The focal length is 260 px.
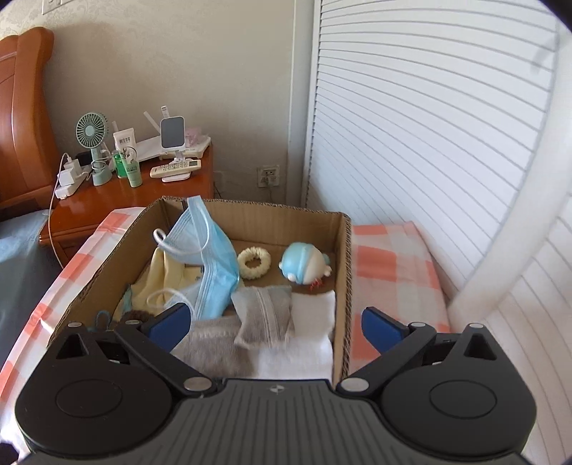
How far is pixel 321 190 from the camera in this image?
847 millimetres

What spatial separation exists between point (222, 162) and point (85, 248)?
648mm

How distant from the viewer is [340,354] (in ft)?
0.599

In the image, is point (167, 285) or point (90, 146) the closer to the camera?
point (167, 285)

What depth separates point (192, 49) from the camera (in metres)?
0.628

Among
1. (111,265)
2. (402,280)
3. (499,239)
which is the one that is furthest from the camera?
(402,280)

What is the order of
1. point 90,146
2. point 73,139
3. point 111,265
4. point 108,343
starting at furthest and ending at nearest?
point 73,139 > point 90,146 > point 111,265 > point 108,343

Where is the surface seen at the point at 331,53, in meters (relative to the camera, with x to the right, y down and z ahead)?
(0.152, -0.525, 0.577)

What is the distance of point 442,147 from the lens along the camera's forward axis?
1.022 feet

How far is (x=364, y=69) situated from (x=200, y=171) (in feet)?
1.554

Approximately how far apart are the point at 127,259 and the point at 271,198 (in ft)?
2.714

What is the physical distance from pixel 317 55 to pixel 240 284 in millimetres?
738

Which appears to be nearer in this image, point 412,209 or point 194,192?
point 412,209

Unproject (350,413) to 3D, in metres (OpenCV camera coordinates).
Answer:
(0.016, 0.035, 0.046)

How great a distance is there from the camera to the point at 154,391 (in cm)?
5.0

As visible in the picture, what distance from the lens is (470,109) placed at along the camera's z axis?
23.8 cm

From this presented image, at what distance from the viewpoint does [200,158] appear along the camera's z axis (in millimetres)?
719

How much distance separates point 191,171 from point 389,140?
1.606ft

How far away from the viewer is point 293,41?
660 millimetres

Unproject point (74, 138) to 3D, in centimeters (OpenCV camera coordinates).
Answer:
(-71.2, -37.8, 68.6)

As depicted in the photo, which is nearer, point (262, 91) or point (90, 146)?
point (90, 146)

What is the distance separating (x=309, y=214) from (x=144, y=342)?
267 millimetres

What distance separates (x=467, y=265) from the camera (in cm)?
29.7
